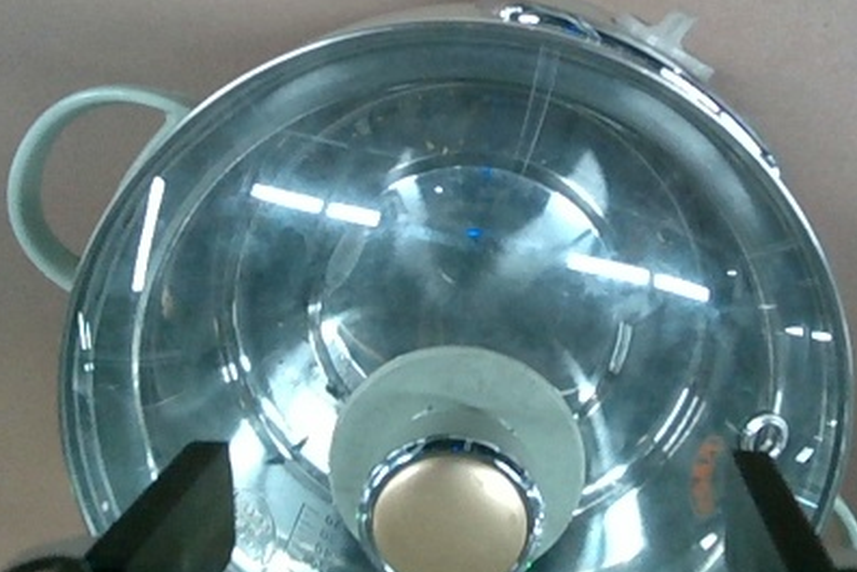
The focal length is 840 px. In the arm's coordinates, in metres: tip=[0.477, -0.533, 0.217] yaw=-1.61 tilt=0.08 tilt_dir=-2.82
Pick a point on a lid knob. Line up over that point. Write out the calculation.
Lid knob: at (450, 514)
Spot straight below the gripper: (487, 390)
Gap right in the picture ≈ -0.009 m
Gap up in the picture ≈ -0.022 m
Picture right, in the arm's axes = (cos(yaw), sin(yaw)) = (cos(-1.61), sin(-1.61)) = (-0.039, -0.999)
Picture up, in the arm's axes = (-sin(yaw), cos(yaw)) = (0.999, -0.039)
Move = gap right × picture right + gap up × picture up = -0.009 × (-0.039, -0.999) + (-0.022) × (0.999, -0.039) = (-0.022, 0.010) m
Target = tip + move = (0.477, -0.533) + (-0.022, 0.010) = (0.455, -0.523) m
Length of the move = √((-0.022)² + 0.010²) = 0.024 m
Lined up before the move (within 0.02 m)? 0.024 ≥ 0.02, so no
